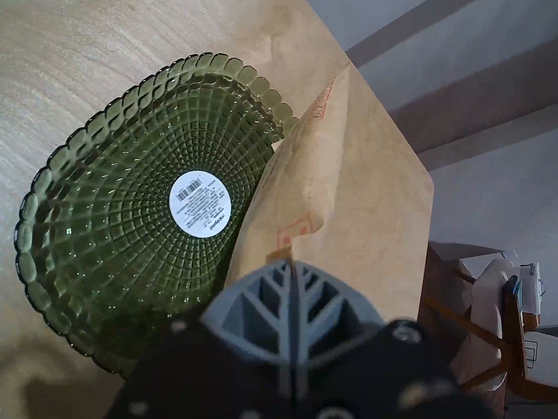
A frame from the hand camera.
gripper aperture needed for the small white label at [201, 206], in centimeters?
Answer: 4.1 cm.
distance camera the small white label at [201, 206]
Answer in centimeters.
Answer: 21.0 cm.
